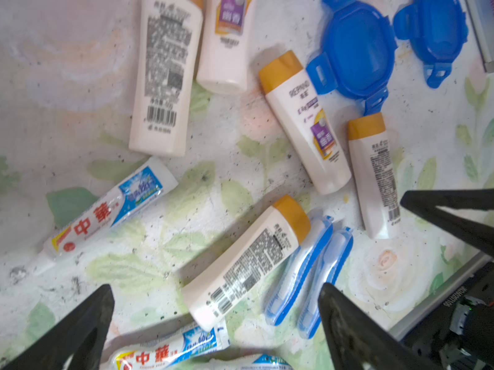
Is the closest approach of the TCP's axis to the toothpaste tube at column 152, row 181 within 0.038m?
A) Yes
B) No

B

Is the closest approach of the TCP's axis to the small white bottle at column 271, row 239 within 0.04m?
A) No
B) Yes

A

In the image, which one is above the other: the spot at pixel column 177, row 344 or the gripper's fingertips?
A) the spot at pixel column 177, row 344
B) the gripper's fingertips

B

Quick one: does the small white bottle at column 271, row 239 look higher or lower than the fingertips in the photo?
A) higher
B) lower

A

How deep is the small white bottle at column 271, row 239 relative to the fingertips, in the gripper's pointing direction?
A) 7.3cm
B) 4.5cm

A

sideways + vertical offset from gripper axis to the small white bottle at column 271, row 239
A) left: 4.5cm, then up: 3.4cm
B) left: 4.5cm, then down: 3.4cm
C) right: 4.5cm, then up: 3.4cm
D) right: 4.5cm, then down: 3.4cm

D

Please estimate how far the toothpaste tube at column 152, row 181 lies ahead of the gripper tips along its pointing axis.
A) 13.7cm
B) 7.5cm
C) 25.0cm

B

